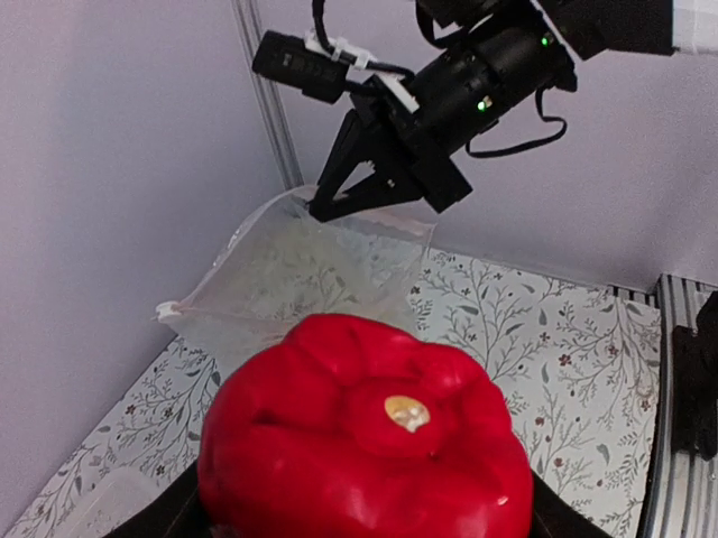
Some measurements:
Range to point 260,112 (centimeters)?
67.8
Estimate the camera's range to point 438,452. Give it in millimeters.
63
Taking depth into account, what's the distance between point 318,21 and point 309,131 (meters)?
0.540
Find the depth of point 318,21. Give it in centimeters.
17.3
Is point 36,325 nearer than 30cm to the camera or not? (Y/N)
N
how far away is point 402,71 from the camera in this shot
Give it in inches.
7.8
